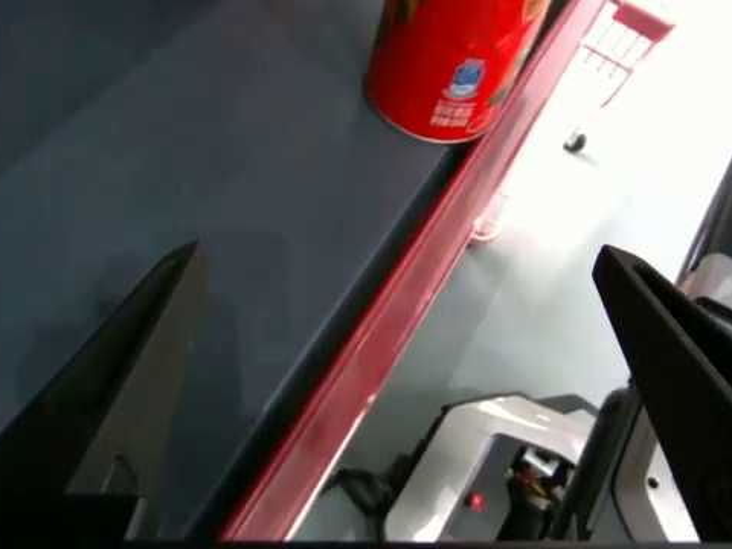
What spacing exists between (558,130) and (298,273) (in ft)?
4.948

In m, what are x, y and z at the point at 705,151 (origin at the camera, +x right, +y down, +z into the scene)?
(1.064, -0.385, 1.559)

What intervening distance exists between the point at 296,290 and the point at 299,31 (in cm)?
14.1

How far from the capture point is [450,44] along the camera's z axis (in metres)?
0.189

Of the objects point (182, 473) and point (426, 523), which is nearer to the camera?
point (182, 473)

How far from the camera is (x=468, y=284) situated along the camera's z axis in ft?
4.107

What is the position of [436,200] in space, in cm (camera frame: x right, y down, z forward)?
(3.1, -3.2, 21.6)

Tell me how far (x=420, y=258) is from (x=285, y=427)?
85 mm

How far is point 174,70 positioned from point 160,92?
1.4 cm

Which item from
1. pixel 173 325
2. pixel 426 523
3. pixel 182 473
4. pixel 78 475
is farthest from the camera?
pixel 426 523

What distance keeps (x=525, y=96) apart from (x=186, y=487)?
236 millimetres

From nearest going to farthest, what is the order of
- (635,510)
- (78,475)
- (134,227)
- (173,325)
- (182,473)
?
(78,475) < (173,325) < (182,473) < (134,227) < (635,510)

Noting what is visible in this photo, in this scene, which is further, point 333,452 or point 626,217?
point 626,217

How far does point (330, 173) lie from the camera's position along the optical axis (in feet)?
0.694

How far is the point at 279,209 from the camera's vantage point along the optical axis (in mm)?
201

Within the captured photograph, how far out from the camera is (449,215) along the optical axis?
0.722 feet

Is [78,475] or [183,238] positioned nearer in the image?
[78,475]

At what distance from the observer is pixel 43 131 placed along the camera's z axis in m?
0.206

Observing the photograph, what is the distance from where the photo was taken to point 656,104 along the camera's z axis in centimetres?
161.6

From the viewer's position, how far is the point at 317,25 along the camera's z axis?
9.91 inches

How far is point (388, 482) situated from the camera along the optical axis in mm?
1001

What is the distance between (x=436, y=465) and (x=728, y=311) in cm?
61.6

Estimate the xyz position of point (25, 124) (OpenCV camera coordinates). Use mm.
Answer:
(-141, -62, 207)
